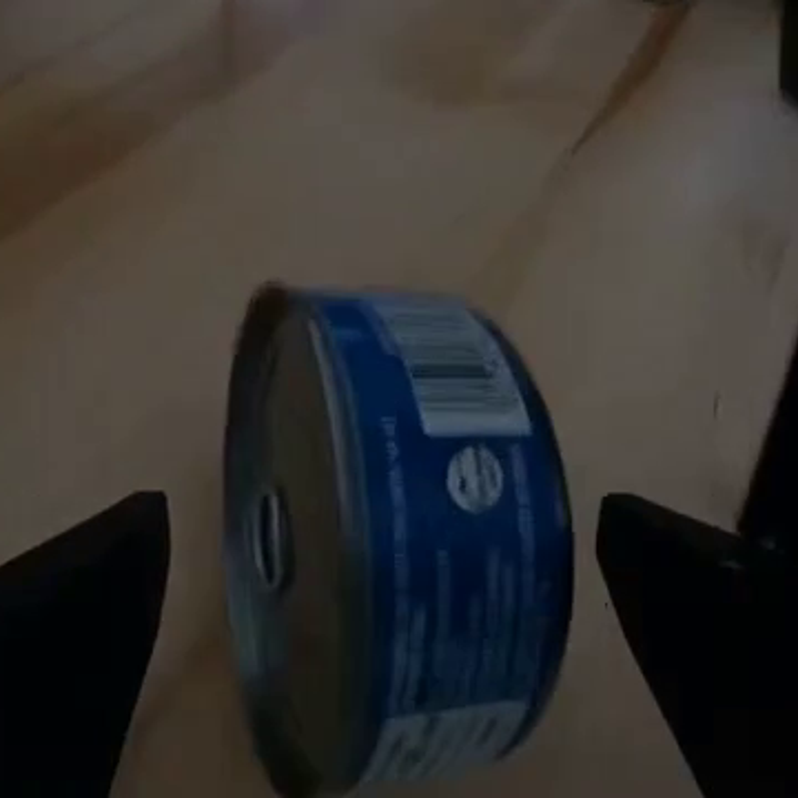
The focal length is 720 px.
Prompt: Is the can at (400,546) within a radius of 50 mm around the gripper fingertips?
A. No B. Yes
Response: B. Yes

